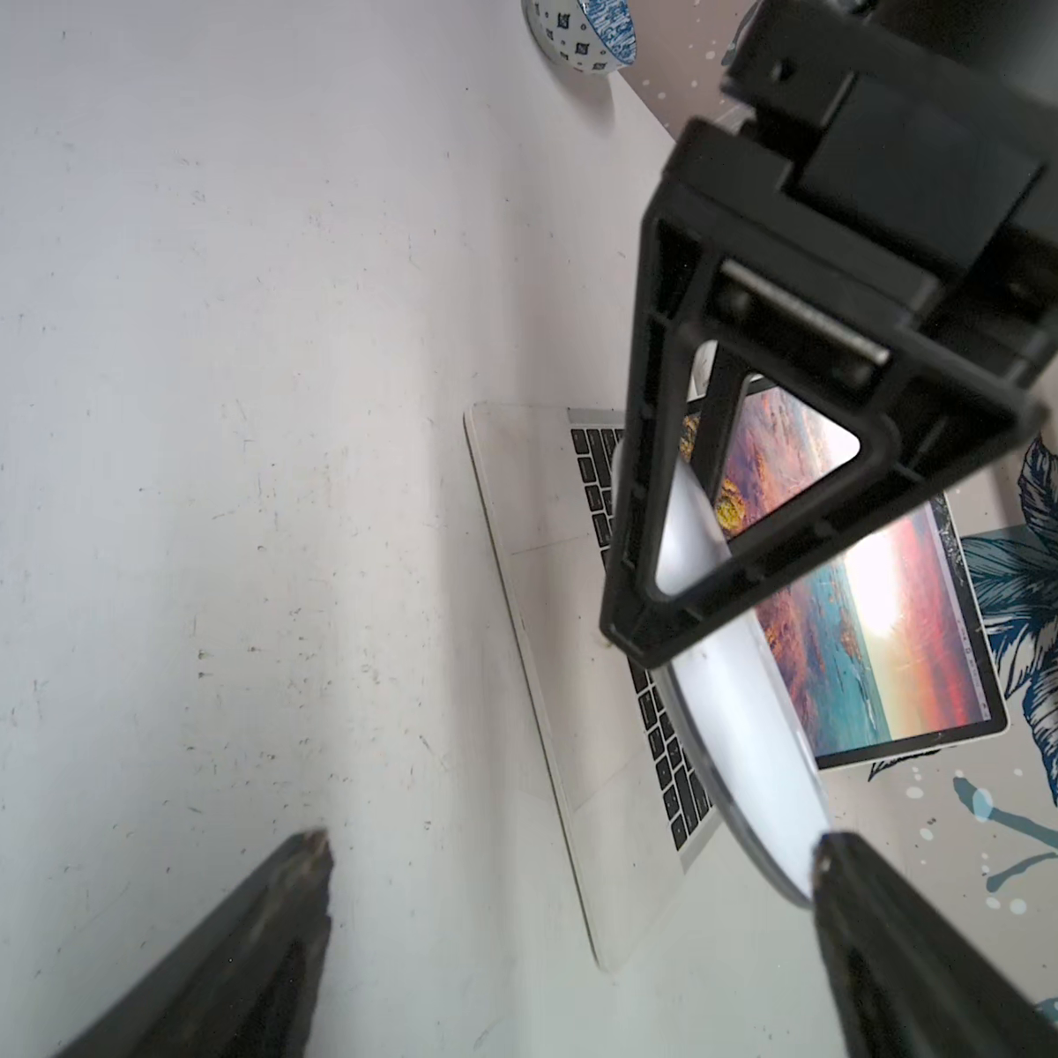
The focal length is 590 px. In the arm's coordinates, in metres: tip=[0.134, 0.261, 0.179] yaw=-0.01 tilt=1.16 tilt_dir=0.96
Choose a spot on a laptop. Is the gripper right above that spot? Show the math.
Laptop: pixel (877, 641)
Where the gripper would land: (164, 821)
Error right in the image ≈ 0.429 m
Error up in the image ≈ 0.113 m
Image right, in the arm's axes = (cos(yaw), sin(yaw)) = (cos(-0.01), sin(-0.01)) = (1.000, -0.010)
Image up, in the arm's axes = (-sin(yaw), cos(yaw)) = (0.010, 1.000)
Move = error right × image right + error up × image up = 0.429 × (1.000, -0.010) + 0.113 × (0.010, 1.000) = (0.430, 0.109) m
Target = tip + move = (0.134, 0.261) + (0.430, 0.109) = (0.564, 0.370) m
Length of the move = √(0.430² + 0.109²) = 0.444 m
Lined up (within 0.02 m)? 0.444 ≥ 0.02, so no
